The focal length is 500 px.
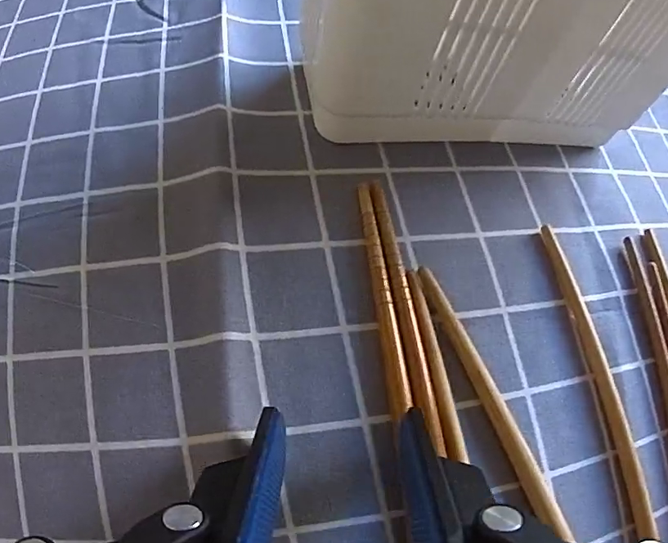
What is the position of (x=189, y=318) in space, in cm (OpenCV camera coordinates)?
(-4.2, 1.3, 14.0)

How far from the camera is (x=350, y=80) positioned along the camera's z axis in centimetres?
14.1

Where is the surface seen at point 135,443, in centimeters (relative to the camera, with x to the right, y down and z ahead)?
(-5.4, 4.6, 12.4)

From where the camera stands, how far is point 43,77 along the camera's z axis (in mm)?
171

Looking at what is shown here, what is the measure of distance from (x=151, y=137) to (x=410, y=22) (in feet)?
0.314

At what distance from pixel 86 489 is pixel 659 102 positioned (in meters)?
0.307

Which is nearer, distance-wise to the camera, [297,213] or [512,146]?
[297,213]

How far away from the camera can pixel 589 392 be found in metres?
0.148

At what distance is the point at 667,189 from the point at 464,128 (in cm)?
11.1

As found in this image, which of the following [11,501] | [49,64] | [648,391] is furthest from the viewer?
[49,64]

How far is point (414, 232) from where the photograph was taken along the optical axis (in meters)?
0.162

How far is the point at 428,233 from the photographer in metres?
0.163

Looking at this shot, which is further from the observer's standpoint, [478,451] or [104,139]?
[104,139]

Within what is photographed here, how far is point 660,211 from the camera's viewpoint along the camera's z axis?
188 mm

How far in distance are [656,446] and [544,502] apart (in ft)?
0.177

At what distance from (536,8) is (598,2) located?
2.0 cm

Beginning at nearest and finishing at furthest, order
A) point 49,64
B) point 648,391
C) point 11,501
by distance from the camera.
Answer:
point 11,501 < point 648,391 < point 49,64

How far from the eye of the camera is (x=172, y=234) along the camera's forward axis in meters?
0.150

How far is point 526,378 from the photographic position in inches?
5.80

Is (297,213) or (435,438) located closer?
(435,438)

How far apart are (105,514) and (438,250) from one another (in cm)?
12.8

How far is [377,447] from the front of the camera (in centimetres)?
13.3

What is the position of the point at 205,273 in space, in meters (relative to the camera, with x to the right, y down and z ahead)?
(-0.038, 0.000, 0.146)
